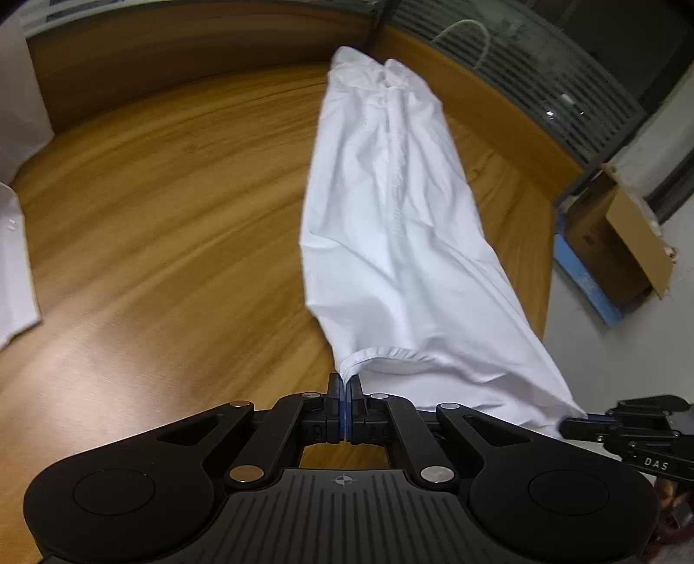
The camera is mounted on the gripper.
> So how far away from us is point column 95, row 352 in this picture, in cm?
Roughly 16.7 centimetres
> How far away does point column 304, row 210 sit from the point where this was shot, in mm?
Roughly 291 millimetres
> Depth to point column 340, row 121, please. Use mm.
Roughly 361 millimetres
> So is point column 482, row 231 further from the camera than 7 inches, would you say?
Yes
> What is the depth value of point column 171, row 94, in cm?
Roughly 32.1 centimetres
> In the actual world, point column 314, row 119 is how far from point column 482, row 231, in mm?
Roughly 264 millimetres
